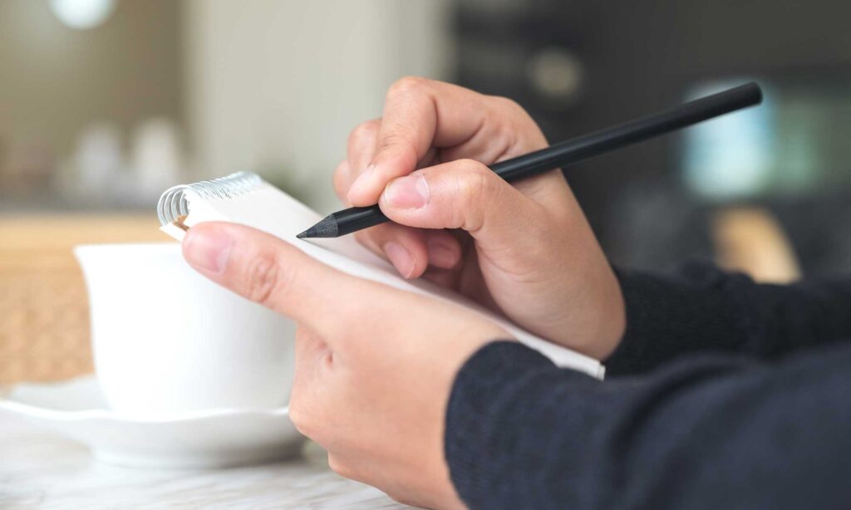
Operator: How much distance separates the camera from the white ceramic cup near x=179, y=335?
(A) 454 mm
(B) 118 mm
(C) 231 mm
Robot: A
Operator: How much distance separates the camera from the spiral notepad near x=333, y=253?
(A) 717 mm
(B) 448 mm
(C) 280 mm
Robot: B
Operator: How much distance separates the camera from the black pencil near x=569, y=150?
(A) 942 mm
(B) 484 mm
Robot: B
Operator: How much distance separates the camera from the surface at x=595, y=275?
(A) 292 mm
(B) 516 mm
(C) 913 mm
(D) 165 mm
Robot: B
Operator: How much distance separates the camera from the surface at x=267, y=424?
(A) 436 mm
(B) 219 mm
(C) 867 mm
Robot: A
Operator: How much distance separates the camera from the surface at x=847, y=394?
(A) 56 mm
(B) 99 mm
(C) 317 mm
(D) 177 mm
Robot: C
